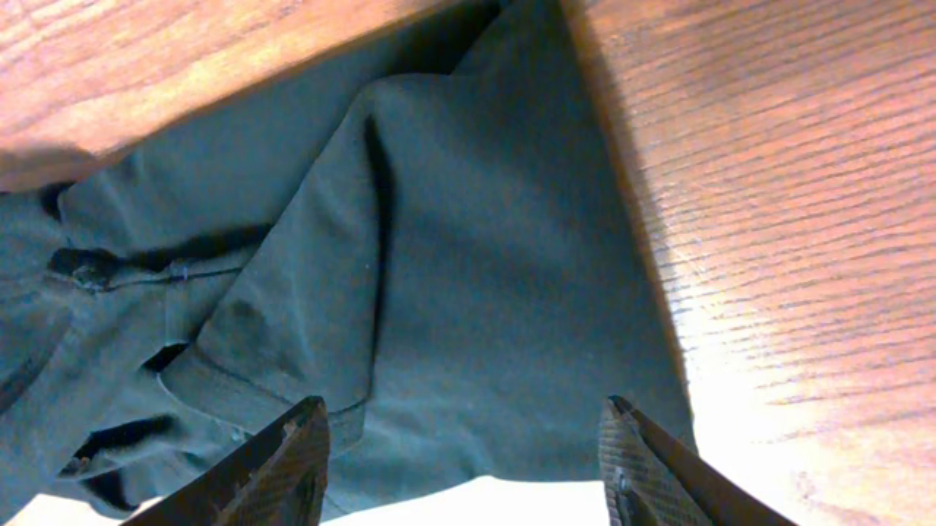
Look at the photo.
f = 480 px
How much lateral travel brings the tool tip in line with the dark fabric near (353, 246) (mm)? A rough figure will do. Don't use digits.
left by forty-three millimetres
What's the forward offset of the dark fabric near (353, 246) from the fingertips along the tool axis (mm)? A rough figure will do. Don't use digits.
ninety-seven millimetres
